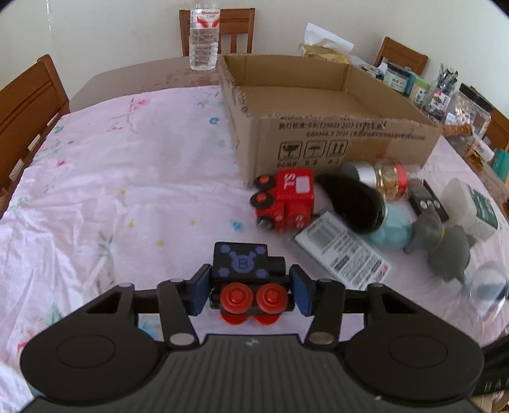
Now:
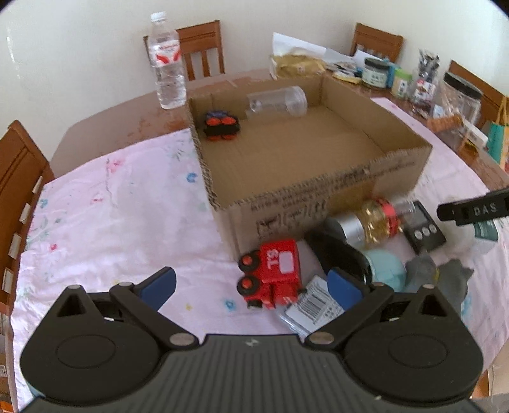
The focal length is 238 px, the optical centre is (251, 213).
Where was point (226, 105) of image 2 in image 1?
[255, 70]
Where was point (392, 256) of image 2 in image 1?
[400, 211]
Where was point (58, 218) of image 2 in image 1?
[71, 140]
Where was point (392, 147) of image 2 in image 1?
hidden
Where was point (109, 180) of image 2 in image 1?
[131, 114]
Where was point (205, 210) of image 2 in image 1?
[224, 146]
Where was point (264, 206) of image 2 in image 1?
[291, 126]
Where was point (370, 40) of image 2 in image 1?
[395, 55]
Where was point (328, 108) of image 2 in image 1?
[348, 94]
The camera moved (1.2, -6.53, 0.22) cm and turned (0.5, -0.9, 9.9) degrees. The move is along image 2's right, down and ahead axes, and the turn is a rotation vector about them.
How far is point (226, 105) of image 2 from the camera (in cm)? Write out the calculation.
Match in image 1: (255, 70)
Lens distortion: too large to triangulate
Depth by eye ≈ 34.6 cm
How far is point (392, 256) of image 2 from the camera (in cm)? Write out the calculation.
Match in image 1: (400, 211)
Lens distortion: too large to triangulate
Depth by eye ≈ 19.0 cm
